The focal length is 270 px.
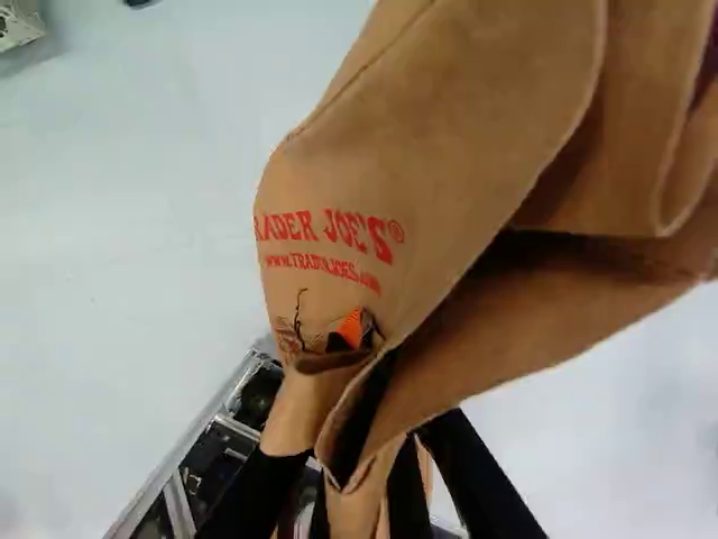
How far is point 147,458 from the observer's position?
0.76 metres

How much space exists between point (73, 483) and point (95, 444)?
18.4 centimetres

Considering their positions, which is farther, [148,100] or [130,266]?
[130,266]

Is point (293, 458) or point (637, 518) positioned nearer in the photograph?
point (293, 458)

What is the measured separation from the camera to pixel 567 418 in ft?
2.72

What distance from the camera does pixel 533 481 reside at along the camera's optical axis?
34.43 inches

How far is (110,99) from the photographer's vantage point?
0.57 m

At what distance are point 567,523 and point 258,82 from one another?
1.67 metres

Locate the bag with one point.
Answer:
[450,135]

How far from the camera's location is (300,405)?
0.12 m

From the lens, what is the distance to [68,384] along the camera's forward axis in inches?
27.52

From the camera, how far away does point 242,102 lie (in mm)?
596

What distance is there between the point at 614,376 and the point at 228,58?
1335 millimetres

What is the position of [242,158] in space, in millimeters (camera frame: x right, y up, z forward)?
(-296, 282, 620)

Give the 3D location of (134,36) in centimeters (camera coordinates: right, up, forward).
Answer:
(-51.3, 53.0, 55.3)

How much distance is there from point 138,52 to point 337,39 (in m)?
0.43

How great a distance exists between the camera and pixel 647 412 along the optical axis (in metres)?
0.85

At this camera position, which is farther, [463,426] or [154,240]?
[154,240]
